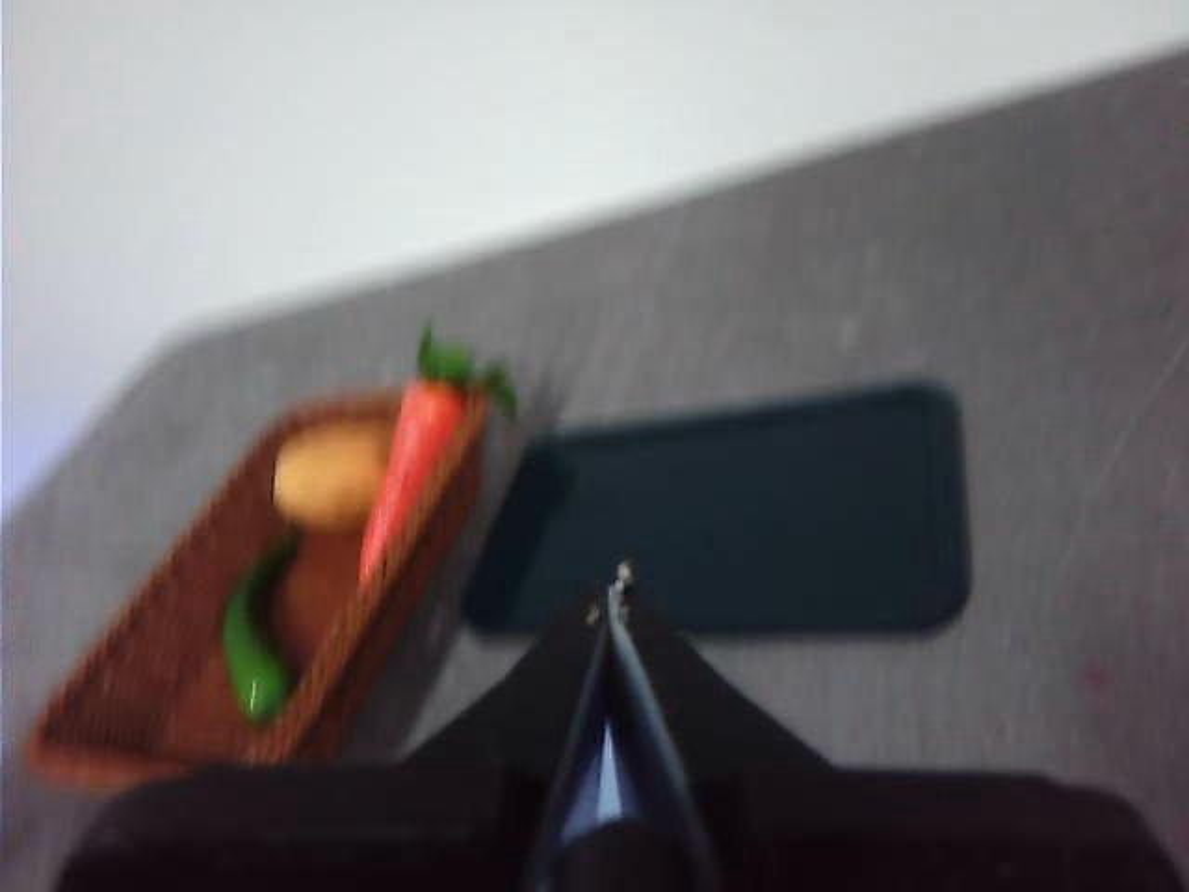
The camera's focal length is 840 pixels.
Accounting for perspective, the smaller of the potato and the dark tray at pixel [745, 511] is the potato.
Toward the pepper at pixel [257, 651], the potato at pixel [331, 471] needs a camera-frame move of 1.2 in to the left, 4.0 in down and 1.5 in back.
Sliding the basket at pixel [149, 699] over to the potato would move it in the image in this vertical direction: up.
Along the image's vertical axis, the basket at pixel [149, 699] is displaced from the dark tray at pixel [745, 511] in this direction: down.
